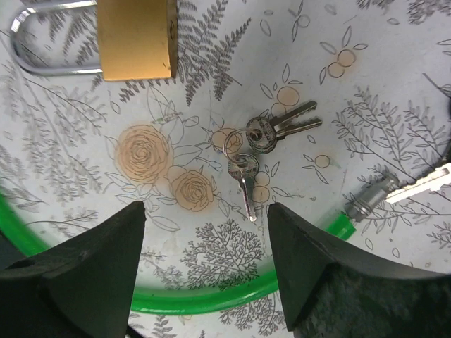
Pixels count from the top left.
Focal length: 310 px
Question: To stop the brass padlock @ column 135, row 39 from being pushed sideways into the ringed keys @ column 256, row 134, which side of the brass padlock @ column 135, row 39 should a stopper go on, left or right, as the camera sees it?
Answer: Right.

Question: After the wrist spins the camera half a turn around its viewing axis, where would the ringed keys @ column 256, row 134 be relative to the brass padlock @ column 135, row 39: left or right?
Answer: Left.

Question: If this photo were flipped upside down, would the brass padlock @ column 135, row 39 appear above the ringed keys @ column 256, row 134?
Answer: No.

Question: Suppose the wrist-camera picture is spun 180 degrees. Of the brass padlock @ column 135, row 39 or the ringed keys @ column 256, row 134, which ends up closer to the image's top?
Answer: The ringed keys.

